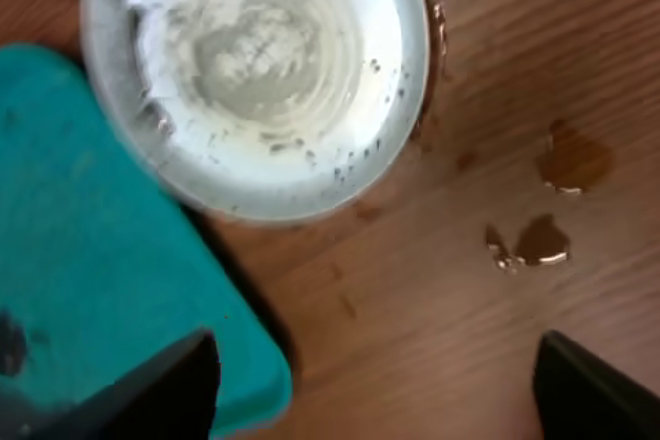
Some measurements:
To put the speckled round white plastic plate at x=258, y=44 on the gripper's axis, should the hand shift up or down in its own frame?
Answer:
You'd move up.
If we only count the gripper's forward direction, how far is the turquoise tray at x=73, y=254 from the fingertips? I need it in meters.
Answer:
It's 0.201 m.
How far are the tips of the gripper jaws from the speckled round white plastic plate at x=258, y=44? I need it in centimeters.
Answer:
It measures 19.3 cm.
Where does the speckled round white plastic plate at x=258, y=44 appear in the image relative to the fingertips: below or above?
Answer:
The speckled round white plastic plate at x=258, y=44 appears above the fingertips in the image.
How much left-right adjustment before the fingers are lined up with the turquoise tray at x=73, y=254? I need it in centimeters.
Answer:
That's 22.1 cm left.
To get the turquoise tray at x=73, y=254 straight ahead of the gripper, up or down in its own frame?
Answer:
The gripper should go down.
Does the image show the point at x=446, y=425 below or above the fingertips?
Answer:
In the image, the point at x=446, y=425 is below the fingertips.
